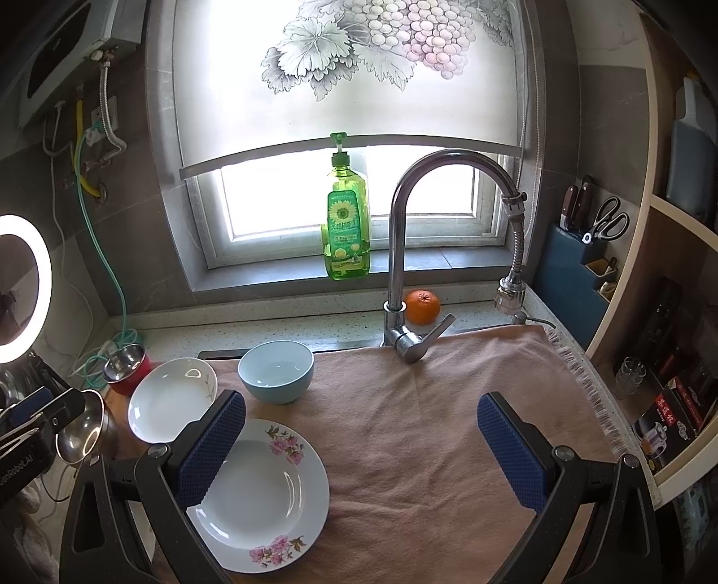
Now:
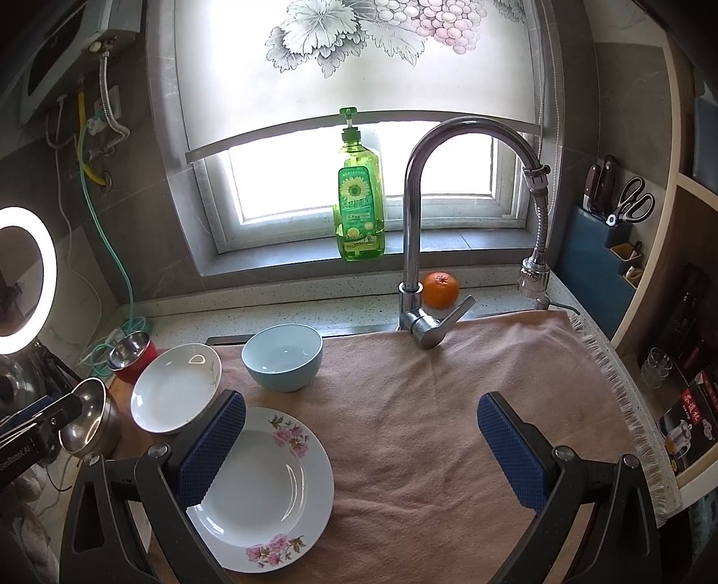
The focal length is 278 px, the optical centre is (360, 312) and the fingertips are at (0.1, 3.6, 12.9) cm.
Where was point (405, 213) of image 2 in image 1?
[390, 236]
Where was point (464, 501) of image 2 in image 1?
[449, 500]
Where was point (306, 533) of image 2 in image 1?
[305, 534]
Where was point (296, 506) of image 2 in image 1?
[294, 509]
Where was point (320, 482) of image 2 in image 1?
[315, 487]
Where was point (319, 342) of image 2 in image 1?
[311, 357]
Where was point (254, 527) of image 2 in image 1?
[256, 530]
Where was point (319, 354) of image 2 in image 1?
[311, 369]
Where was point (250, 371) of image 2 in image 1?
[246, 385]
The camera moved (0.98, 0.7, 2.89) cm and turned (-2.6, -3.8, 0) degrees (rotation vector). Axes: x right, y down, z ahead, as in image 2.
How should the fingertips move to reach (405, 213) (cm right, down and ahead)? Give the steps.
Same point in image 1: (390, 236)
Lens distortion: too large to triangulate
Depth ≈ 33.0 cm
Right of the camera ≈ 5.7 cm
Down from the camera ≈ -12.4 cm
From the fingertips = (right, down, depth) - fingertips = (5.7, -12.4, 33.0) - (0.1, 3.6, 12.9) = (5.6, -16.0, 20.1) cm
If I closed now, would that point be between the fingertips? no
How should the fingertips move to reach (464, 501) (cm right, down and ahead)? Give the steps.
Same point in image 1: (449, 500)
Lens distortion: too large to triangulate
Depth ≈ 22.6 cm
Right of the camera ≈ 10.9 cm
Down from the camera ≈ 19.8 cm
From the fingertips = (right, down, depth) - fingertips = (10.9, 19.8, 22.6) - (0.1, 3.6, 12.9) = (10.8, 16.2, 9.7) cm
If I closed now, would that point be between the fingertips? no
